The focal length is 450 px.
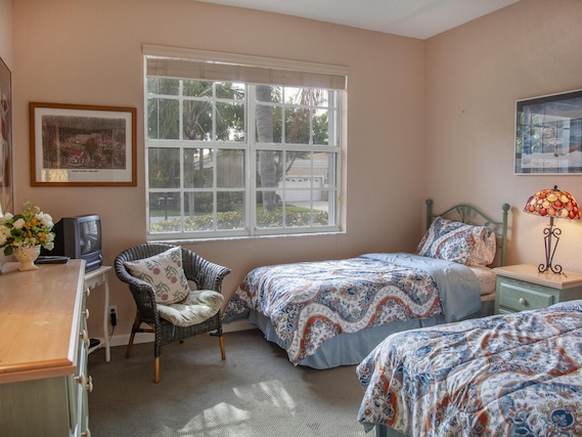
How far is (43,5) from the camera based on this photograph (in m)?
3.26

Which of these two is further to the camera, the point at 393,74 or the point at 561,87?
the point at 393,74

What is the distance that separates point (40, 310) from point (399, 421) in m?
1.51

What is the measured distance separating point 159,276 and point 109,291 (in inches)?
23.7

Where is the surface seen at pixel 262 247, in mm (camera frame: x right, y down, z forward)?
(-263, 262, 4113)

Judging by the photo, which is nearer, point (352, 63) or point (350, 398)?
point (350, 398)

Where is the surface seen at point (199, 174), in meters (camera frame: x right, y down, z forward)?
(-0.80, -0.39, 3.96)

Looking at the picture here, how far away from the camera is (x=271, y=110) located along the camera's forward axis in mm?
4181

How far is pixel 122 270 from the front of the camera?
123 inches

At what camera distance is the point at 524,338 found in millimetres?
2101

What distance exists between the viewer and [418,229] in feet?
16.1

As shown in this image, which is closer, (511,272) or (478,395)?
(478,395)

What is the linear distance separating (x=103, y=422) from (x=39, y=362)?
1.57 metres

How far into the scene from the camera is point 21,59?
10.6 feet

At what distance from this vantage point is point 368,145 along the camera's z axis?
15.0ft

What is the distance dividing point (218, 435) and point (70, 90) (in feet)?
8.79

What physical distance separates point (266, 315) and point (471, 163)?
96.3 inches

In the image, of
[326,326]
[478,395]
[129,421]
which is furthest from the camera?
[326,326]

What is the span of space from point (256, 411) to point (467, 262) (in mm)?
2325

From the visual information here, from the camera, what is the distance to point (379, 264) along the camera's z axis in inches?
156

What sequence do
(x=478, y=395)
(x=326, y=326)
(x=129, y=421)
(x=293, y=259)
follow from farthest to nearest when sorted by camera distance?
1. (x=293, y=259)
2. (x=326, y=326)
3. (x=129, y=421)
4. (x=478, y=395)

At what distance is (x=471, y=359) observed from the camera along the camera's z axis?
1852 mm

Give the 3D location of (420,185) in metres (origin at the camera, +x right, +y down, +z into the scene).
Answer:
(1.40, -0.35, 4.89)
